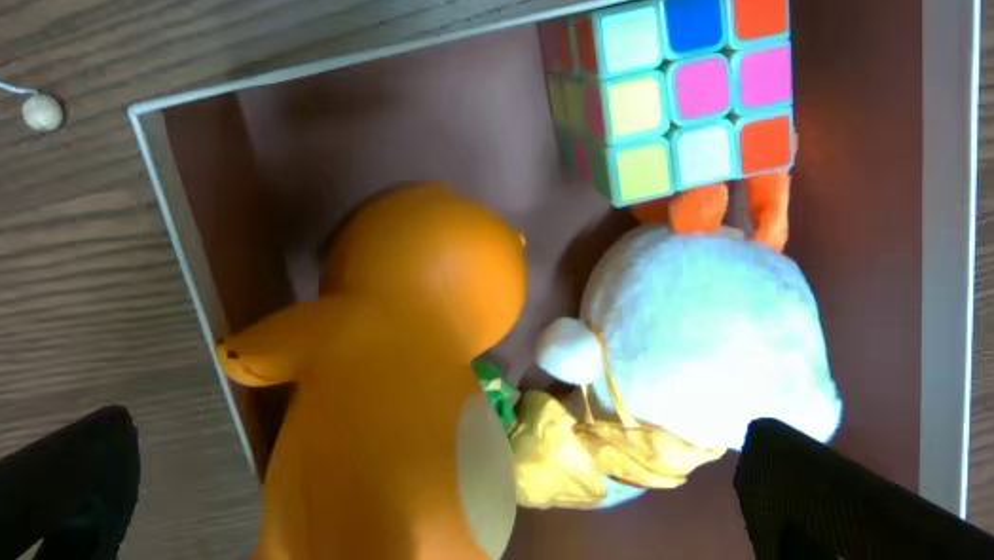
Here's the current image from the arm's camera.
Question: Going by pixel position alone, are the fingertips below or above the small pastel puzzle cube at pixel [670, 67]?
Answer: In the photo, the fingertips are below the small pastel puzzle cube at pixel [670, 67].

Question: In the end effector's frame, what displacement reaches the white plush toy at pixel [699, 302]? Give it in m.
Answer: In the end effector's own frame, reaching the white plush toy at pixel [699, 302] takes a move of 0.077 meters to the right, 0.031 meters down and 0.083 meters forward.

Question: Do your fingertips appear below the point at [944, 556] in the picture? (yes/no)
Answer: No.

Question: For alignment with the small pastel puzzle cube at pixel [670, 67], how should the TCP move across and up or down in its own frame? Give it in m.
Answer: The gripper should go 0.064 meters to the right and 0.035 meters up.

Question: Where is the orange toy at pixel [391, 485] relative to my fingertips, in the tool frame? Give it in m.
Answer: The hand-frame displacement from the fingertips to the orange toy at pixel [391, 485] is 0.010 meters to the left, 0.032 meters down and 0.018 meters forward.

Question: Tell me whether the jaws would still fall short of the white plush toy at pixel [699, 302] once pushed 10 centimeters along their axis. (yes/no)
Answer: no

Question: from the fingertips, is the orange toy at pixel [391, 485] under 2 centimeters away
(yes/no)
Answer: no

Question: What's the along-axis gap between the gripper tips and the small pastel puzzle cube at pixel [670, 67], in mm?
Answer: 103 millimeters from the fingertips.

